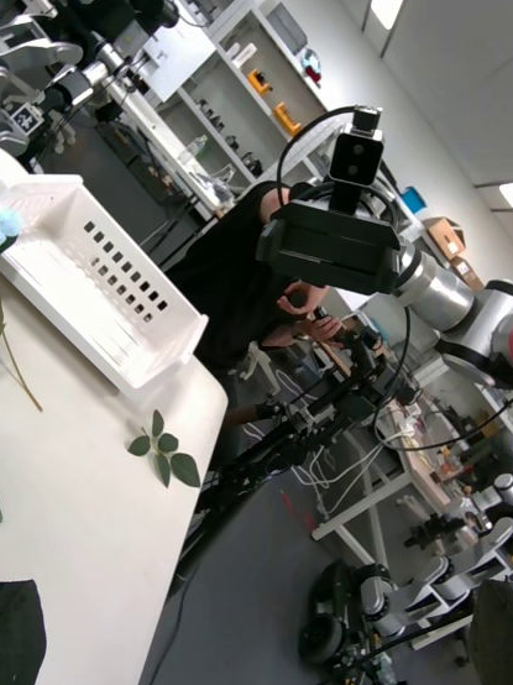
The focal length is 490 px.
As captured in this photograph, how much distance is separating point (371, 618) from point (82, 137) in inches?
170.41

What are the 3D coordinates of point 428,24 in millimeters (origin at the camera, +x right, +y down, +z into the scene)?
(1478, -2743, 4191)

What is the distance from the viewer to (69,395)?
671 mm

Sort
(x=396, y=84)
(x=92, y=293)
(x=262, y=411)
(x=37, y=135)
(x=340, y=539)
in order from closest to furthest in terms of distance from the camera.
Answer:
(x=92, y=293) < (x=262, y=411) < (x=37, y=135) < (x=340, y=539) < (x=396, y=84)

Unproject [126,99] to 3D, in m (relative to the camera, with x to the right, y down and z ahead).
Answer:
(-0.725, -1.359, 2.732)

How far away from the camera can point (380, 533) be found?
3189 mm

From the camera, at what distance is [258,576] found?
2146 millimetres

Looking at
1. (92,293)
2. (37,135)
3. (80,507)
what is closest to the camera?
(80,507)

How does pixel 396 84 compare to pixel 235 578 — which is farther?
pixel 396 84

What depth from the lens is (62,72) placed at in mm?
1942

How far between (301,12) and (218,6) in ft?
2.95

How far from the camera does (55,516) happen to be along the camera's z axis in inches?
20.36

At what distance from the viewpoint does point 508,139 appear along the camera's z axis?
4449 millimetres

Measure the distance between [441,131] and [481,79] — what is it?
58.18 inches

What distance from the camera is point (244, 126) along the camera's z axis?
5.60 meters

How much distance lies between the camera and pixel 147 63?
8.925 feet

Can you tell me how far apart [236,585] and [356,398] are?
4.446ft

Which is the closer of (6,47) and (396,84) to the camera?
(6,47)

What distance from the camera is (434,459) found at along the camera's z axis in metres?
3.23

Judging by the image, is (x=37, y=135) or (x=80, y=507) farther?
(x=37, y=135)

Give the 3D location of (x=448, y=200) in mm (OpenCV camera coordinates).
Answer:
(2271, -1679, 5755)

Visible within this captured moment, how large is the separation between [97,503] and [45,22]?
2.11 meters

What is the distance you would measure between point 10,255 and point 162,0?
1.66 m
